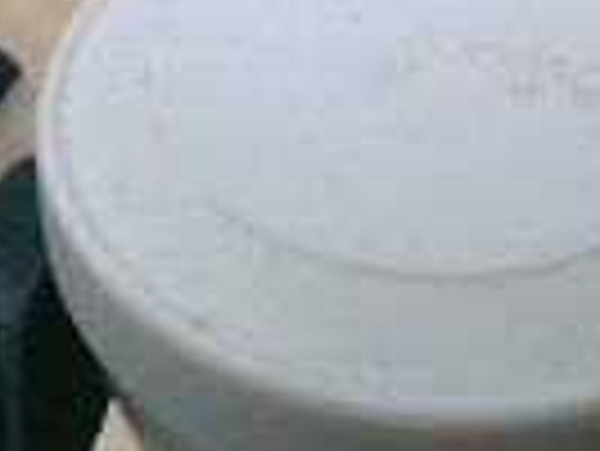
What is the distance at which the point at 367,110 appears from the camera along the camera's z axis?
6.6 centimetres

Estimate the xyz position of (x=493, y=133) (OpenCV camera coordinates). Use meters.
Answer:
(0.013, -0.006, 0.065)

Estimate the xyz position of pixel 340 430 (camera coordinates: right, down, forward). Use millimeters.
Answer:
(2, 12, 57)

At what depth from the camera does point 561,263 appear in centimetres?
5.9

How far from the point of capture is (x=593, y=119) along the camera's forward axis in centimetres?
6.6

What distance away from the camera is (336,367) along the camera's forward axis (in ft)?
0.183

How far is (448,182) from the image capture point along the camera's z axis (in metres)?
0.062

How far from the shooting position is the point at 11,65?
360 millimetres

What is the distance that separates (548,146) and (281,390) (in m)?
0.024

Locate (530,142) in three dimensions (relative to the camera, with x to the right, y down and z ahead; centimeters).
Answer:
(1.5, -0.6, 6.4)

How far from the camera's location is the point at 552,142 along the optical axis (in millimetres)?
64

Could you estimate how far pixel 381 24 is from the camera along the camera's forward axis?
72 mm

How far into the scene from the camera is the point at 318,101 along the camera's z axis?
0.067 meters
